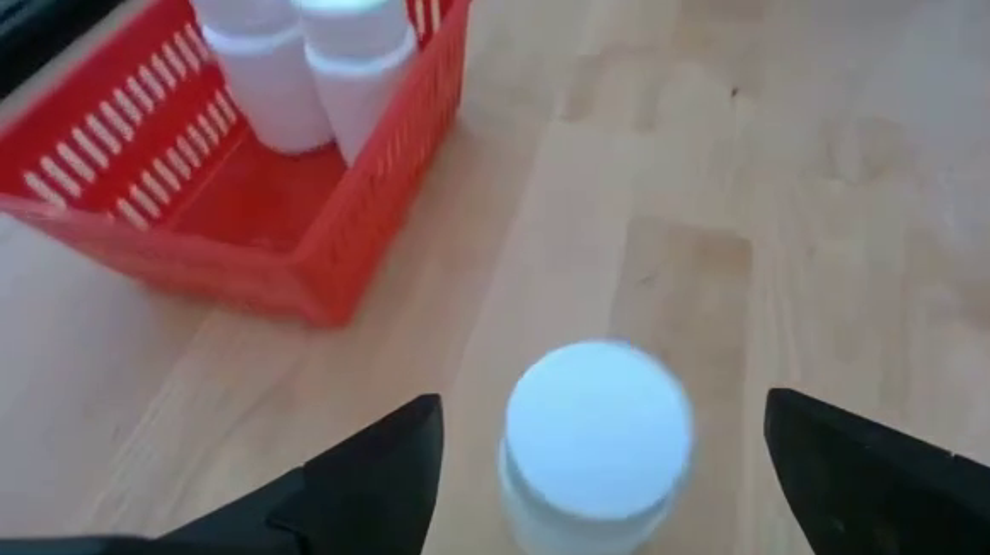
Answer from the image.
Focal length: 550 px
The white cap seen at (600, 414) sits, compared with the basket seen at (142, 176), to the right in the photo.
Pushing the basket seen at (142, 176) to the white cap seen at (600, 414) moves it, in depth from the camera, closer
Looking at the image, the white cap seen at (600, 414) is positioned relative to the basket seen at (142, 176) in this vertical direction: down.
